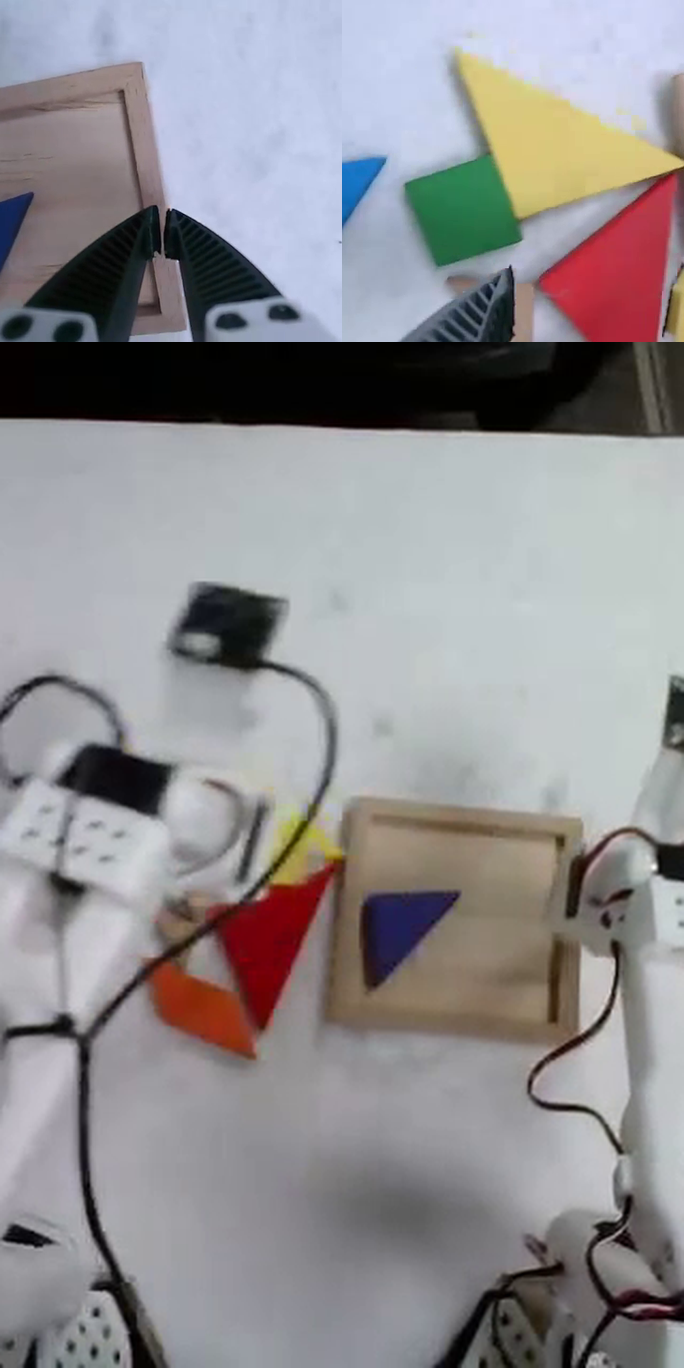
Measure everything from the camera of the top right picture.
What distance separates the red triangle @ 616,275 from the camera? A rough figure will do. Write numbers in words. seven inches
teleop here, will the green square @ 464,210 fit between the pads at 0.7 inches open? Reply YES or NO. NO
